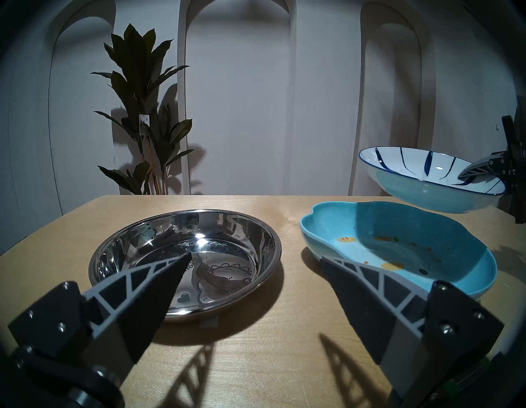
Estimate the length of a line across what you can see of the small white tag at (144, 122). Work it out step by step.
Physical size ≈ 12.8 cm
Endpoints: (144, 114), (144, 135)
Size in the image = 135 - 114 = 21 px
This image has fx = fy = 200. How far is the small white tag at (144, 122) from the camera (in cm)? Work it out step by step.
Distance = focal length × physical size / size in the image = 200 × 12.8 / 21 = 121.9 cm
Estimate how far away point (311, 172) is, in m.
1.54
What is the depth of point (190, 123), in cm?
125.9
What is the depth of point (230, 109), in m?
1.51
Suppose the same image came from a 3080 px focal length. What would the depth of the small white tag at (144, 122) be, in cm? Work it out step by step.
Distance = focal length × physical size / size in the image = 3080 × 12.8 / 21 = 1877.3 cm
